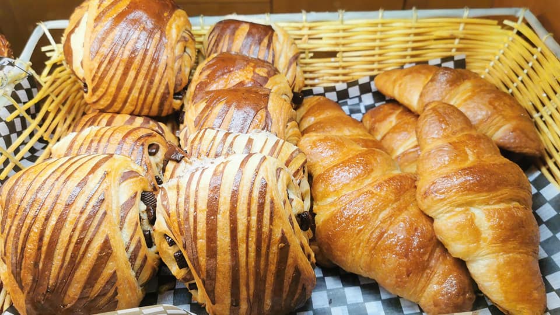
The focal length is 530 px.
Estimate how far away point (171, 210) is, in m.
0.314
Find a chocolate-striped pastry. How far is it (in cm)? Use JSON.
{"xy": [244, 146], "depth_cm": 34.8}
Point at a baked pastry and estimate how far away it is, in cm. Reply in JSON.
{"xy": [466, 100], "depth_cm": 42.6}
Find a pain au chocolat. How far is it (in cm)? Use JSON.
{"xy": [118, 144], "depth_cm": 37.2}
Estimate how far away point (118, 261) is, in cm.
31.9
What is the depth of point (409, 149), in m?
0.431
